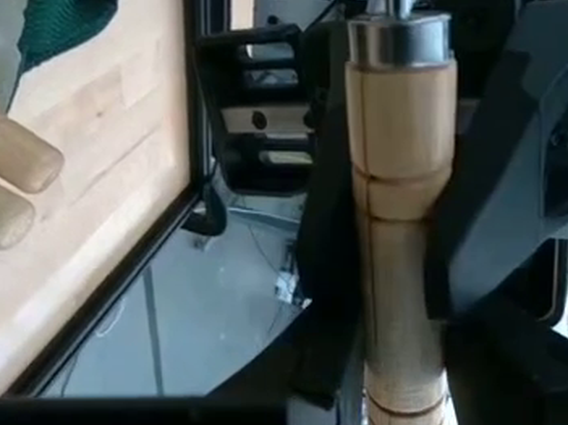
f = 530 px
[request] What's the distance to the spot at (309, 272) from the camera position (centimeters)? Return JSON.
[reply] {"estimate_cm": 9}
[request] Tell me the distance from the camera to the spot at (199, 120). Measure in centimeters. Return JSON.
[reply] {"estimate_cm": 64}
[request] Give the depth of the spot at (8, 44) relative to the camera. Measure in centimeters. Return JSON.
[reply] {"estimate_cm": 18}
[request] Measure how far the spot at (199, 120) and the spot at (309, 272) are from each other. Measure in centimeters. Return JSON.
[reply] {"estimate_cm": 57}
[request] Looking at this photo, is the spot at (499, 370) or the spot at (38, 162) farther from where the picture was taken? Return JSON.
[reply] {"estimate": "spot at (38, 162)"}
[request] If you measured straight from the spot at (38, 162) to the spot at (8, 44) with a ruler, what would you get (centimeters)? Return JSON.
[reply] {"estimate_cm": 4}
